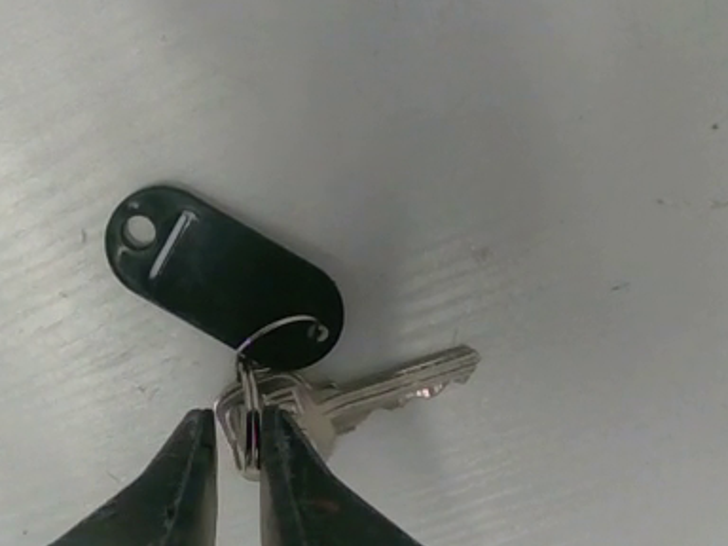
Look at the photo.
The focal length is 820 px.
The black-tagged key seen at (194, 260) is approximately 2.2 cm in width.
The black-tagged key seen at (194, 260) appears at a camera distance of 15.5 cm.
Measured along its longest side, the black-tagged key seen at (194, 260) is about 4.9 cm.
